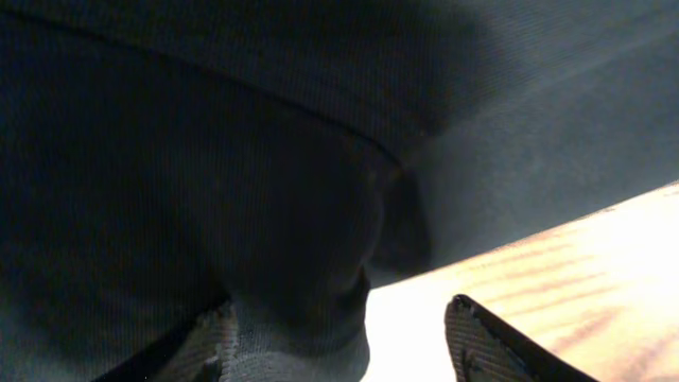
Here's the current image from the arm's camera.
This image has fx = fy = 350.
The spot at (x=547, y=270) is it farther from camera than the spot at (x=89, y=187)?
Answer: yes
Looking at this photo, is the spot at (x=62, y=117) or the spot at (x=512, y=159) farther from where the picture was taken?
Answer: the spot at (x=512, y=159)
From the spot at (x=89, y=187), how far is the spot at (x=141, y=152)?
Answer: around 15 mm
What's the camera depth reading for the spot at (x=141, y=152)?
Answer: around 85 mm
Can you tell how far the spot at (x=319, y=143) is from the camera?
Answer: around 96 mm
